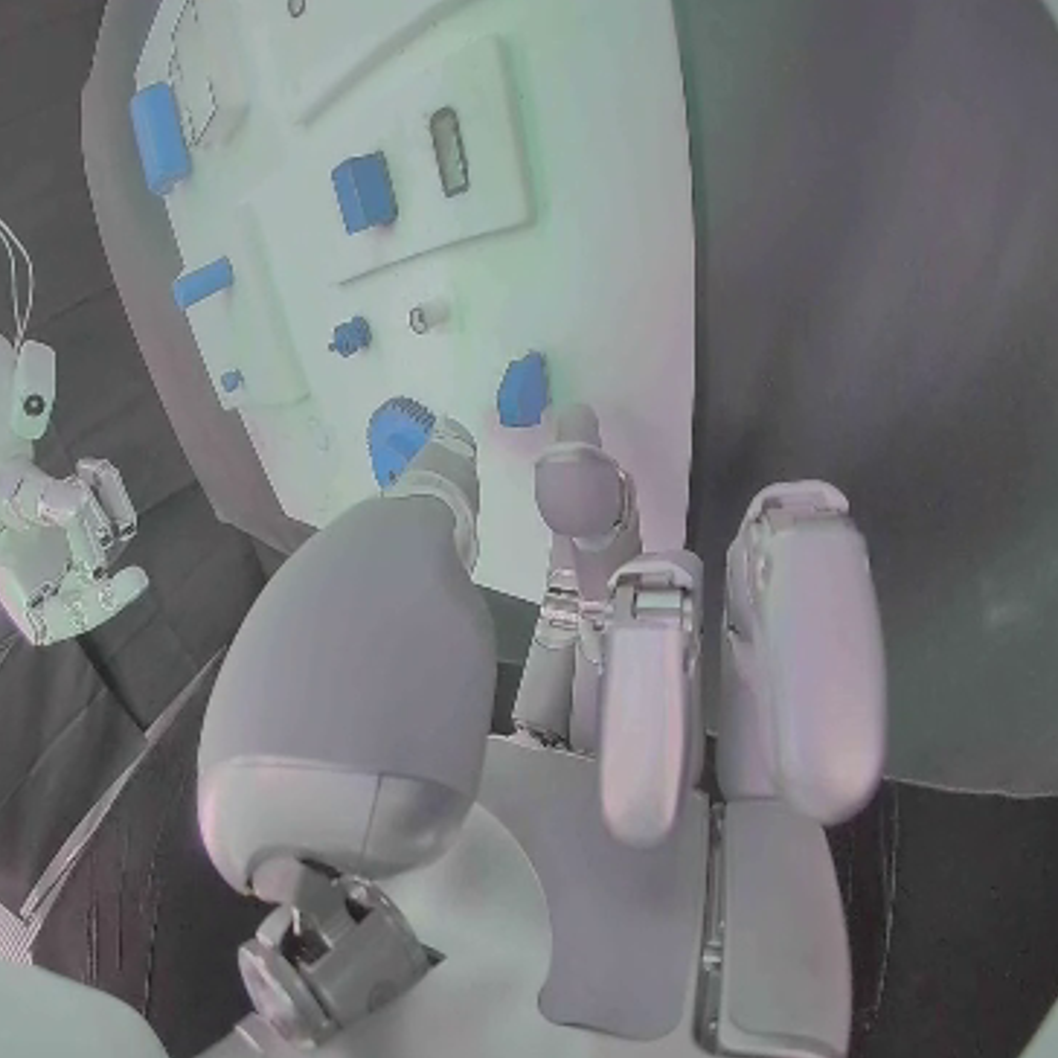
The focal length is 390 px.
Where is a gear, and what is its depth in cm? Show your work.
Position in the image: (399, 437)
Endpoints: (372, 464), (417, 404)
Size in pixels = sqrt((417 - 372)^2 + (464 - 404)^2) = 75 px
Actual size ≈ 4.0 cm
Distance from the camera = focal length * actual size / size in pixels = 390 * 4.0 / 75 = 20.8 cm
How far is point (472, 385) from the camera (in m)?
0.174
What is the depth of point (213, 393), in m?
0.362
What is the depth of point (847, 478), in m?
0.107
